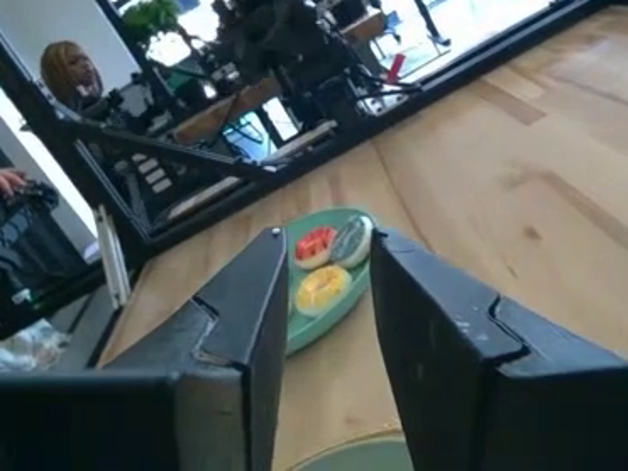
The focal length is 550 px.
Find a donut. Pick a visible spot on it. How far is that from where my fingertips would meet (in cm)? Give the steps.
Where the fingertips would meet: at (339, 260), depth ≈ 10.9 cm
Donut: at (325, 285), depth ≈ 44.8 cm
Ahead = object depth - fingertip depth = 44.8 - 10.9 = 33.9 cm
Right of the fingertips ≈ 2.2 cm
Down from the fingertips ≈ 7.8 cm
Distance = sqrt(ahead^2 + right^2 + down^2) = sqrt(33.9^2 + 2.2^2 + 7.8^2) = 34.9 cm
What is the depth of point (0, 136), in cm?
350.6
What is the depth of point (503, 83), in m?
0.661
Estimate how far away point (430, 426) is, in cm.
7.7
